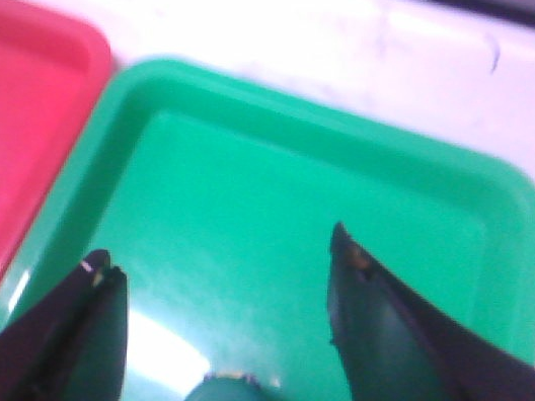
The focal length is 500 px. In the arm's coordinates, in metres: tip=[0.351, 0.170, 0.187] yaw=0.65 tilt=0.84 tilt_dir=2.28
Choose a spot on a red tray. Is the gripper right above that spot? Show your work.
Red tray: at (0, 77)
Where the gripper would land: (249, 354)
Offset right in the image ≈ -0.166 m
Offset up in the image ≈ 0.181 m
Image right, in the arm's axes = (cos(yaw), sin(yaw)) = (cos(0.65), sin(0.65)) = (0.796, 0.605)
Image up, in the arm's axes = (-sin(yaw), cos(yaw)) = (-0.605, 0.796)
Move = offset right * image right + offset up * image up = -0.166 * (0.796, 0.605) + 0.181 * (-0.605, 0.796) = (-0.242, 0.044) m
Target = tip + move = (0.351, 0.170) + (-0.242, 0.044) = (0.109, 0.214) m
Distance to move = sqrt((-0.242)^2 + 0.044^2) = 0.246 m
Lined up (within 0.02 m)? 0.246 >= 0.02, so no
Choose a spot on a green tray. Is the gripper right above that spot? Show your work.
Green tray: at (214, 182)
Where the gripper would land: (249, 354)
Offset right in the image ≈ -0.018 m
Offset up in the image ≈ 0.098 m
Image right, in the arm's axes = (cos(yaw), sin(yaw)) = (cos(0.65), sin(0.65)) = (0.796, 0.605)
Image up, in the arm's axes = (-sin(yaw), cos(yaw)) = (-0.605, 0.796)
Move = offset right * image right + offset up * image up = -0.018 * (0.796, 0.605) + 0.098 * (-0.605, 0.796) = (-0.074, 0.067) m
Target = tip + move = (0.351, 0.170) + (-0.074, 0.067) = (0.277, 0.237) m
Distance to move = sqrt((-0.074)^2 + 0.067^2) = 0.100 m
Lined up (within 0.02 m)? 0.100 >= 0.02, so no
